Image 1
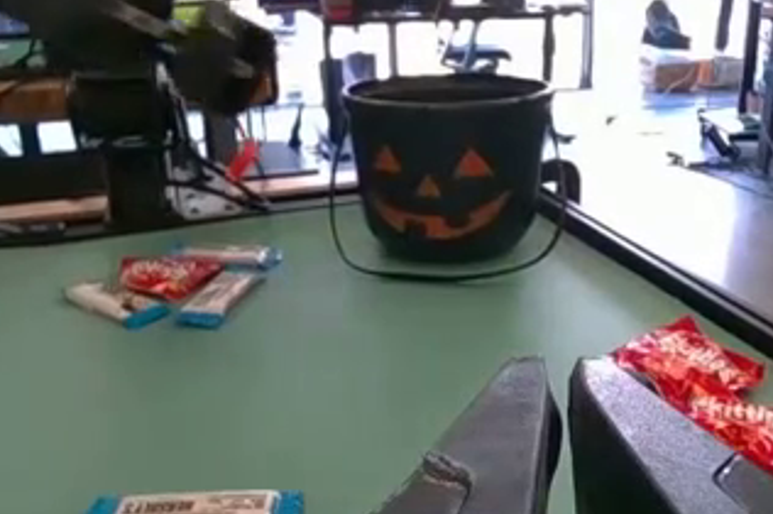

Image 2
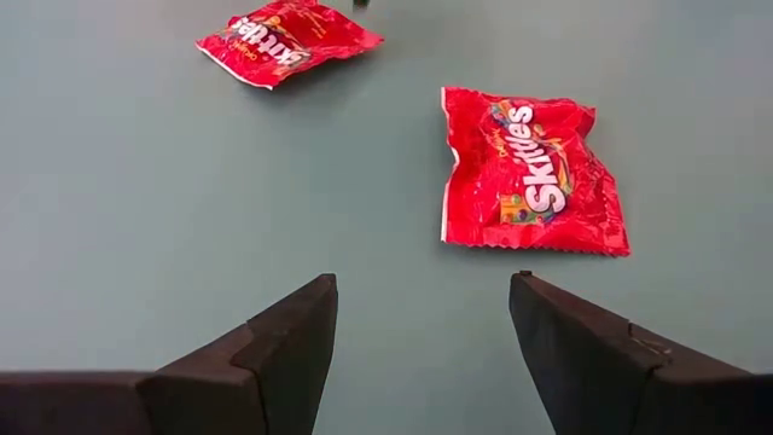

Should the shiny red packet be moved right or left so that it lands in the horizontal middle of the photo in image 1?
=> left
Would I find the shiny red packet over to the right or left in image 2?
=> right
